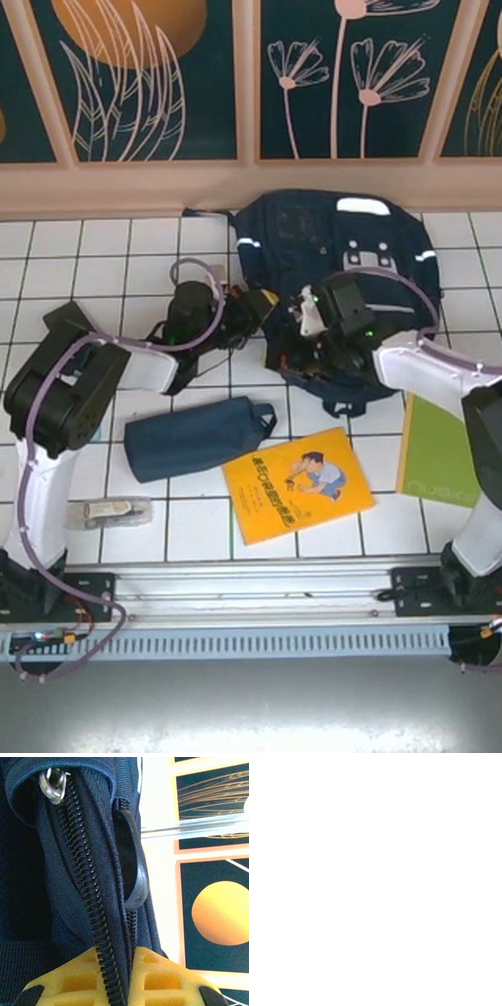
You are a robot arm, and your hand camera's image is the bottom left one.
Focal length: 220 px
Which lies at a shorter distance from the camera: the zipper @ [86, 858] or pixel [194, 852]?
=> The zipper @ [86, 858].
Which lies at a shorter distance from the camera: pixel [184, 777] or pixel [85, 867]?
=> Pixel [85, 867].
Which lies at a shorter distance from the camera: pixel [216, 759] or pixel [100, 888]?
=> Pixel [100, 888].
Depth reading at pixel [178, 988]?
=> 6.4 cm.
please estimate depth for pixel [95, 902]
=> 6.7 cm.
